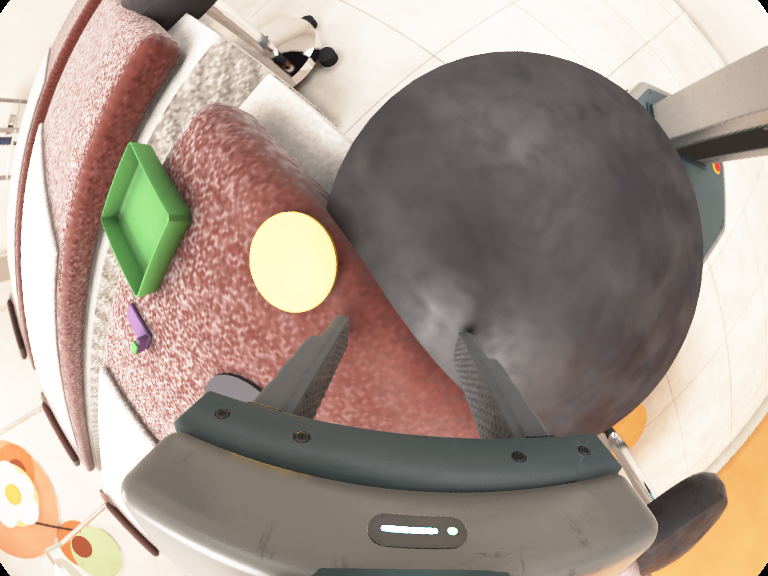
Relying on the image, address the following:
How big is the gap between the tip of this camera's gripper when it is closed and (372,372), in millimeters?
42

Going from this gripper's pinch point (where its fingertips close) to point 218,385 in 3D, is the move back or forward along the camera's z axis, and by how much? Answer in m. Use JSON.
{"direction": "forward", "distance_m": 0.057}

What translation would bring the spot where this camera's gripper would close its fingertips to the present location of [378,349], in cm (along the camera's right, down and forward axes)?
(-1.8, 1.0, 1.3)

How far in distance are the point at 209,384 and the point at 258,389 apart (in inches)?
2.92

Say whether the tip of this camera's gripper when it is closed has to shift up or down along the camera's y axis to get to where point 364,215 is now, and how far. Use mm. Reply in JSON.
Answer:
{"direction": "up", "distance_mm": 95}

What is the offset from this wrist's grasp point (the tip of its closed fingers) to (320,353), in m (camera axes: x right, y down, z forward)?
(-0.045, -0.005, -0.066)

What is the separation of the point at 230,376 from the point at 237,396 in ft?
0.079

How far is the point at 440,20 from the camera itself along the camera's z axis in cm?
69.4

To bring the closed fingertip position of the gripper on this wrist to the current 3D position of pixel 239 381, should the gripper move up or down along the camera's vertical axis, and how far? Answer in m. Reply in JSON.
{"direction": "down", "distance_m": 0.057}

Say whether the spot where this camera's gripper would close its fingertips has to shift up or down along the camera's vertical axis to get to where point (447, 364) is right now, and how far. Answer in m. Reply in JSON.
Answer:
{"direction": "down", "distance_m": 0.023}

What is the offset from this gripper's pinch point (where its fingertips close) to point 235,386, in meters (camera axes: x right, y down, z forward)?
(-0.167, 0.064, 0.051)

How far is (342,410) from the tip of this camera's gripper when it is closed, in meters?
0.094

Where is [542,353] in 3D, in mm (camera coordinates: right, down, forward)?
(121, 50, 191)

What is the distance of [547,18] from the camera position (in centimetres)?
59.6

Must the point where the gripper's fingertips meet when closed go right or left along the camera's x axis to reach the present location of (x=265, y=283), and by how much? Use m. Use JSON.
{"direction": "left", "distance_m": 0.112}

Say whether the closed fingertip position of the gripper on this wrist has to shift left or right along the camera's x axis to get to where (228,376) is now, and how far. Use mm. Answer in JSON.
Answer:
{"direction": "left", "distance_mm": 174}

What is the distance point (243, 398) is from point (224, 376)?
3.0cm

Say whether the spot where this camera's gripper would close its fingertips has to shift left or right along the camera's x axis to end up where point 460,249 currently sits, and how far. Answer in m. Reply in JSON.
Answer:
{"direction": "right", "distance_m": 0.039}

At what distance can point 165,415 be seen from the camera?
1.055 ft

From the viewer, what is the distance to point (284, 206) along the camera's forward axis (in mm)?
214
